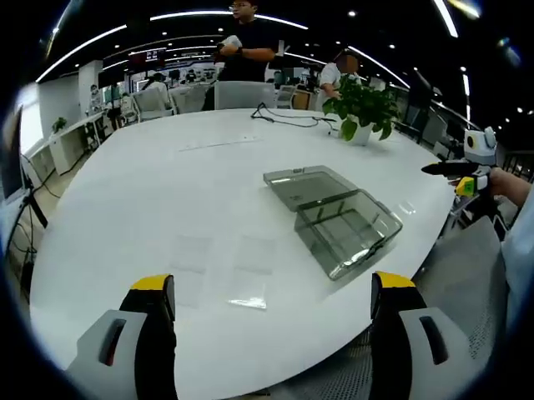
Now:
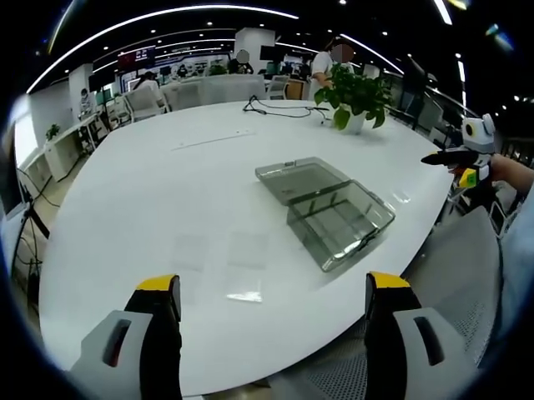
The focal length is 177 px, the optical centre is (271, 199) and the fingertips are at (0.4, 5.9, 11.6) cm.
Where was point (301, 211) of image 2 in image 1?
[310, 217]
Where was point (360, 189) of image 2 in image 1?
[368, 198]
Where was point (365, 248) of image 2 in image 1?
[373, 257]
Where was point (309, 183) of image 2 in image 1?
[318, 191]
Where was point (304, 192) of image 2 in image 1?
[312, 199]
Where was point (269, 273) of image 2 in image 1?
[274, 279]
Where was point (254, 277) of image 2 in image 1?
[258, 283]
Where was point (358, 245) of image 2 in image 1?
[366, 253]
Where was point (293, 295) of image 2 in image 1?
[299, 303]
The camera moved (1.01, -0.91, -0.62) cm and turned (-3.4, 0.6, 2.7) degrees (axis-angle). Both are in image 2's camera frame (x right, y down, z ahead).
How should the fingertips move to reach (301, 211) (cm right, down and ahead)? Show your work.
In image 1: (310, 217)
Lens distortion: small
Without the rotation = (310, 217) rotated by (3.4, -0.6, -2.7) degrees = (308, 205)
Shift in x = 308 - 301 = 7 px, too small to triangulate
Estimated depth ≈ 29.0 cm
Right of the camera = (x - centre x) · depth / focal length = (301 - 271) · 29.0 / 177 = 4.9 cm
Down from the camera = (y - centre y) · depth / focal length = (211 - 199) · 29.0 / 177 = 2.0 cm
From the fingertips = (right, down, depth) - fingertips = (4.9, 2.0, 29.0) - (0.4, 5.9, 11.6) = (4.5, -3.9, 17.4) cm
Between the fingers? no
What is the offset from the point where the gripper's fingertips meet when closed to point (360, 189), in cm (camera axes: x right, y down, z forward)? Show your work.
In image 1: (368, 198)
Lens distortion: too large to triangulate
Estimated depth ≈ 30.6 cm
Right of the camera ≈ 17.1 cm
Down from the camera ≈ -1.8 cm
From the fingertips = (right, down, depth) - fingertips = (17.1, -1.8, 30.6) - (0.4, 5.9, 11.6) = (16.7, -7.7, 19.0) cm
Between the fingers? no
